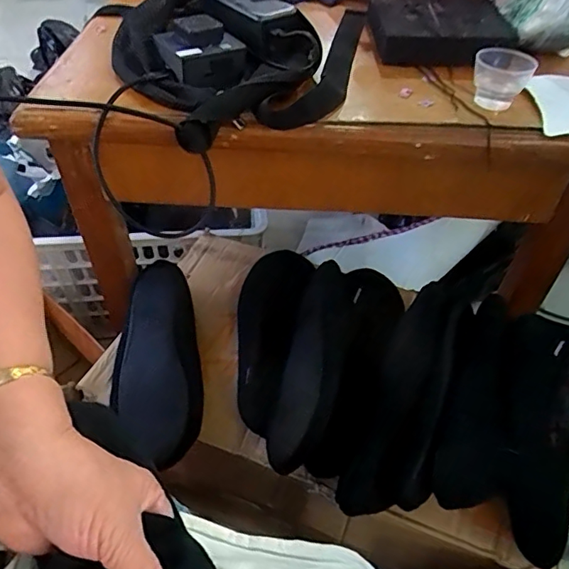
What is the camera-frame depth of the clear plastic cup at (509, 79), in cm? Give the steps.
Edges: (473, 67), (538, 67)
Real size across the line of sight ≈ 6.4 cm
Size in pixels = 538 − 473 = 65 px
Focal length ≈ 500 px
Distance from the camera = focal length × real size ÷ size in pixels = 500 × 6.4 ÷ 65 = 49.2 cm
